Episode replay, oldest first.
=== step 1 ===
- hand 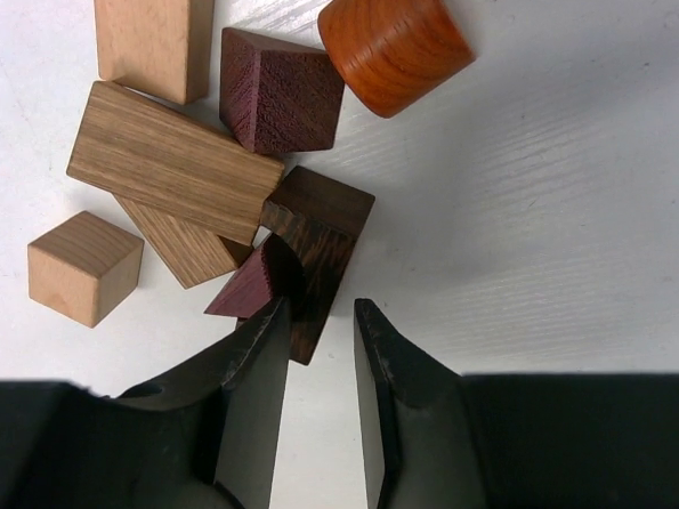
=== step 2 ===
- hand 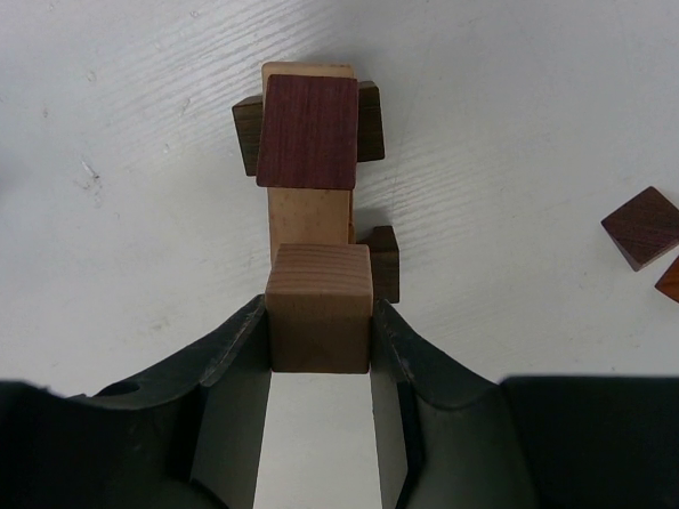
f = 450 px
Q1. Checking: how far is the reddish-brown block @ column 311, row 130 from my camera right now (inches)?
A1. Roughly 5.5 inches from the viewpoint.

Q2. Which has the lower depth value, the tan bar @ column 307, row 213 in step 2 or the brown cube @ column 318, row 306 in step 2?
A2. Should be the brown cube.

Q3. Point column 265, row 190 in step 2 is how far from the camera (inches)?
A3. The camera is 8.8 inches from point column 265, row 190 in step 2.

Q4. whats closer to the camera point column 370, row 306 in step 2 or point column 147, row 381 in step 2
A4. Point column 147, row 381 in step 2, I think.

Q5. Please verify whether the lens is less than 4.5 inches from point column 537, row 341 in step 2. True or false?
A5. False.

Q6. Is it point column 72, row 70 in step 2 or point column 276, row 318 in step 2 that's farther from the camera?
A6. I think point column 72, row 70 in step 2.

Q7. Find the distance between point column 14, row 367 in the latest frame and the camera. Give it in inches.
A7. Close to 10.7 inches.

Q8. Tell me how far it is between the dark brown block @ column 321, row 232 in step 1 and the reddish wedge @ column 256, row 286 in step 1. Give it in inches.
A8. My estimate is 1.3 inches.

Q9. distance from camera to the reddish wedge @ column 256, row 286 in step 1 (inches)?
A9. Approximately 6.0 inches.

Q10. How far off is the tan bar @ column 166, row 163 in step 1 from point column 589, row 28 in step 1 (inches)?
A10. I get 4.9 inches.

